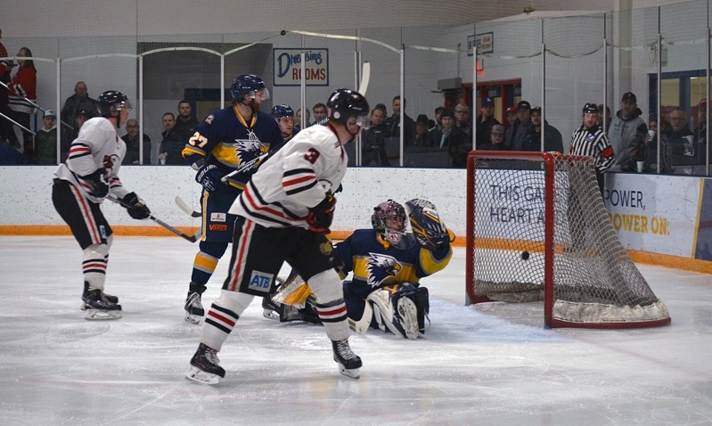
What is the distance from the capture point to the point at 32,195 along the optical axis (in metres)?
19.0

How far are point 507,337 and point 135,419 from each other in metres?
3.21

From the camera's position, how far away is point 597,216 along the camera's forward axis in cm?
1009

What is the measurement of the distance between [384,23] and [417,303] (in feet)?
51.6

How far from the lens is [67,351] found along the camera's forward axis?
8.36 m

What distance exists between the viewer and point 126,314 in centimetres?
1035

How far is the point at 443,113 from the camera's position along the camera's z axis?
18125mm

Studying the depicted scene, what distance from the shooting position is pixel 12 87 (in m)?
19.6

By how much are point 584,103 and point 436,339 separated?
8.58m

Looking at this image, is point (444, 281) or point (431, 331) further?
point (444, 281)

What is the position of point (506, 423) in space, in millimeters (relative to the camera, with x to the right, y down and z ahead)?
(465, 650, 6094)

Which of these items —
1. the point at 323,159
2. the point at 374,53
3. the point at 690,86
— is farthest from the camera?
the point at 374,53

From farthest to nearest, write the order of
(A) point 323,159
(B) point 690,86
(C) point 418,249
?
(B) point 690,86 → (C) point 418,249 → (A) point 323,159

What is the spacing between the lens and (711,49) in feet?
49.1

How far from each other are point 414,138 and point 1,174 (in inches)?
159

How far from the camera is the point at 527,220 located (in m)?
12.6

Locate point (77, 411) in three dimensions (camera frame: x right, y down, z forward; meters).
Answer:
(-0.90, 0.64, 6.37)

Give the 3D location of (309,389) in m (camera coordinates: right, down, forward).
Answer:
(-0.16, 0.63, 6.98)

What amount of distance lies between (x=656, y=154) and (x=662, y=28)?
42.5 inches

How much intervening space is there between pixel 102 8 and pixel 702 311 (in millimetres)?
14847

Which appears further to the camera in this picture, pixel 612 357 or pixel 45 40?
pixel 45 40

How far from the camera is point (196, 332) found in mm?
9273

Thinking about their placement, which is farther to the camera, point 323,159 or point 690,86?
point 690,86
